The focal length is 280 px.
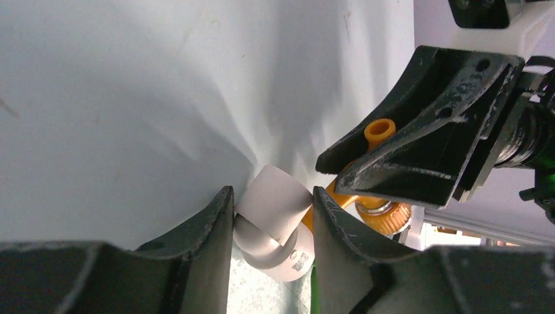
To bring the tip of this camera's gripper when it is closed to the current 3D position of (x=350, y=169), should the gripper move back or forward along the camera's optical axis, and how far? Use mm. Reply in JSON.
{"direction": "forward", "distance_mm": 26}

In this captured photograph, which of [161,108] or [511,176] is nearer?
[161,108]

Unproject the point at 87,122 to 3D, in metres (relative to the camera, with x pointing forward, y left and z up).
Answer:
(0.093, 0.064, 0.012)

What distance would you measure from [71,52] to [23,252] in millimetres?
78

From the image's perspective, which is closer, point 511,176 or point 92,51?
point 92,51

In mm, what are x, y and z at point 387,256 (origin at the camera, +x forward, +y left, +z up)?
(63, -24, -22)

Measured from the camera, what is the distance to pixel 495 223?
727 mm

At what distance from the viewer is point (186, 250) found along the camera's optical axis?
0.070m

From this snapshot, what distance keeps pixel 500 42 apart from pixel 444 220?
0.742m

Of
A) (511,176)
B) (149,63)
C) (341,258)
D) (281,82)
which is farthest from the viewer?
(511,176)

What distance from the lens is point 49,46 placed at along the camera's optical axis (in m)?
0.083

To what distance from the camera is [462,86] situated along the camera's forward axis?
16.8 centimetres

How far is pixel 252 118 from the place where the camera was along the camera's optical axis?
0.159 m

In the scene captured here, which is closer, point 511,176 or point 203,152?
point 203,152

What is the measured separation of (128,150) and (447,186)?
0.185 m

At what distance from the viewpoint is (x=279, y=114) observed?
18.0 centimetres

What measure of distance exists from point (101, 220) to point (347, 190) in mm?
131

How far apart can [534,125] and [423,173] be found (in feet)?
0.300

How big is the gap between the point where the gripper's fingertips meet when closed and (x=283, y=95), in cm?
6.6

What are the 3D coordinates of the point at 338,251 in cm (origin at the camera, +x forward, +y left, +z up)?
(8.8, -1.8, -2.9)

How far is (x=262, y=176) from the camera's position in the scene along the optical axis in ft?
0.473

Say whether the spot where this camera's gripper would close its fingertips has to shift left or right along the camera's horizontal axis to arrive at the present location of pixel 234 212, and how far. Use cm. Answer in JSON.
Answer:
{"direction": "left", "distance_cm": 2.0}

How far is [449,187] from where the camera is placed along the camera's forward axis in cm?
18.2

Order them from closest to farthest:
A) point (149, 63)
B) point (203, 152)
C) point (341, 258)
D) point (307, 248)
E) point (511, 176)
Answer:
point (341, 258)
point (149, 63)
point (203, 152)
point (307, 248)
point (511, 176)

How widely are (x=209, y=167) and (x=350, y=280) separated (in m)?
0.088

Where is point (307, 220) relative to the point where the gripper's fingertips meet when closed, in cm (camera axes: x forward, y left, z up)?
(1.5, -1.9, -1.9)

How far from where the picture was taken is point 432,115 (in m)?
0.172
